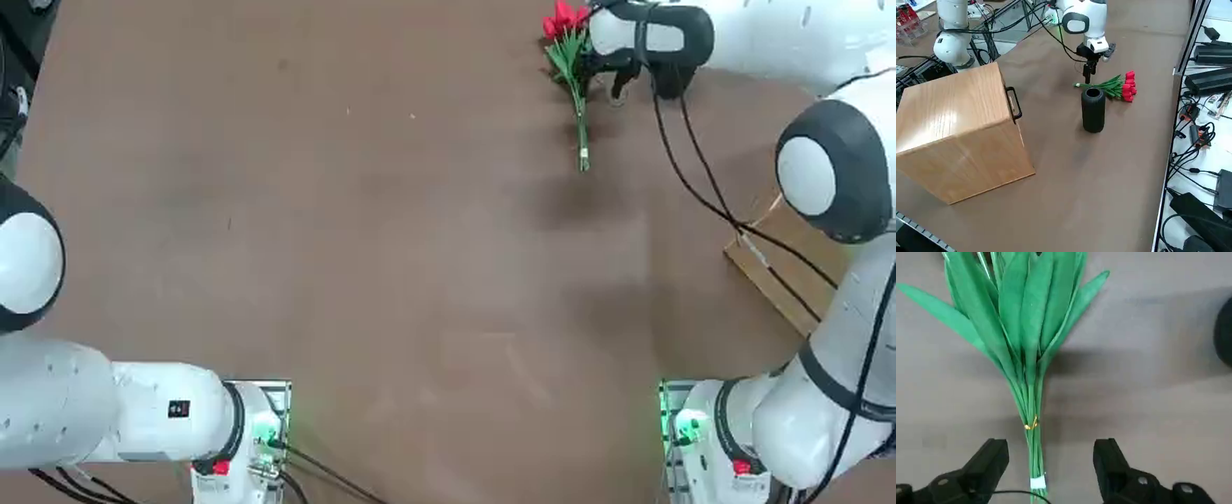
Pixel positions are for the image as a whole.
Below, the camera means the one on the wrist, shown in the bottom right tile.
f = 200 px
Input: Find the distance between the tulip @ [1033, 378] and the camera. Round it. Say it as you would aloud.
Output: nineteen centimetres
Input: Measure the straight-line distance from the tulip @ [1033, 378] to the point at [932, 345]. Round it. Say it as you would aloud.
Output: twelve centimetres
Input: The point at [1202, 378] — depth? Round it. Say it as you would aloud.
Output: twenty-three centimetres
